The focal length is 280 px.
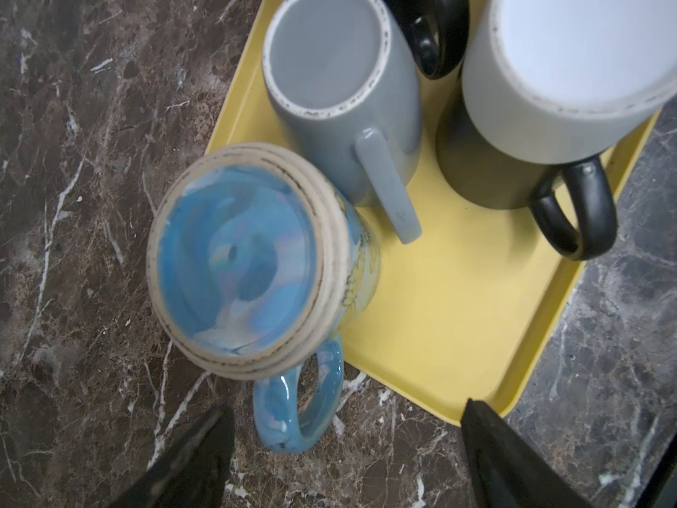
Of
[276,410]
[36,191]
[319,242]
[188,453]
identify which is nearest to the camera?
[188,453]

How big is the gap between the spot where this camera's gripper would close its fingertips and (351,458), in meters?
0.147

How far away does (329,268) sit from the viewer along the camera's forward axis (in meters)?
0.096

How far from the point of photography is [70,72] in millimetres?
287

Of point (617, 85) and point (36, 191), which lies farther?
point (36, 191)

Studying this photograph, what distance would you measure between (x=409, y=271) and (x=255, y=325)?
0.416 feet

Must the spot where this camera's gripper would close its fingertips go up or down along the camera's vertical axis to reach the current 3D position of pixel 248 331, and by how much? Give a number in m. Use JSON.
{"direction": "up", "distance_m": 0.026}

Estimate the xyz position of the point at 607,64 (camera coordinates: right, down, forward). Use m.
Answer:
(0.086, -0.057, 0.087)

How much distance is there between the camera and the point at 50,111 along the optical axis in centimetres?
29.3

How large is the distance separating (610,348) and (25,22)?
57.6 cm

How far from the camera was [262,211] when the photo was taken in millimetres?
102

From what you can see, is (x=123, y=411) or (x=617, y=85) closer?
(x=617, y=85)

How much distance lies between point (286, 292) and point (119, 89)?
296mm

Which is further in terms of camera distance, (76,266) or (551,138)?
(76,266)

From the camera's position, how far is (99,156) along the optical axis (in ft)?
0.907

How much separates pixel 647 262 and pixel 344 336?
197 millimetres

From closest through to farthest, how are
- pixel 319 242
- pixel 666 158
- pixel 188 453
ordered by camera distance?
pixel 188 453 → pixel 319 242 → pixel 666 158

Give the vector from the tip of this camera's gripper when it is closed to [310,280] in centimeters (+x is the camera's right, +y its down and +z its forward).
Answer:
(-1.3, -4.2, 0.2)

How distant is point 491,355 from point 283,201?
6.59 inches

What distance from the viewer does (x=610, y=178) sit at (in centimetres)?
16.6

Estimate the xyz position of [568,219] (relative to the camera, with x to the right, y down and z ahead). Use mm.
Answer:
(133, -18, 158)

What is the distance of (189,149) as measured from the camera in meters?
0.251

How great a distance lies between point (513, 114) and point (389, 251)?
0.114 meters

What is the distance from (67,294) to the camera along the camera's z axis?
0.283 m

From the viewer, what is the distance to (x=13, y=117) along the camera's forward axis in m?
0.305

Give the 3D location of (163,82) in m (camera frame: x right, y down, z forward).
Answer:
(-0.155, -0.142, 0.259)

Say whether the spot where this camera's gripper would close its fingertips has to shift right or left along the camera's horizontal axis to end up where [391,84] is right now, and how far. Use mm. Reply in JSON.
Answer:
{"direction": "right", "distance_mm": 17}
